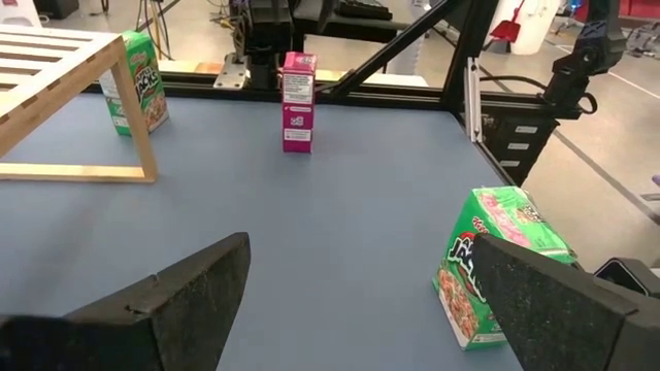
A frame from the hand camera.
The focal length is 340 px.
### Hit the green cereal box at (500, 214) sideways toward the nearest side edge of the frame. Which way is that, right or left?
right

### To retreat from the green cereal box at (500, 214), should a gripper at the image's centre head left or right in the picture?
left

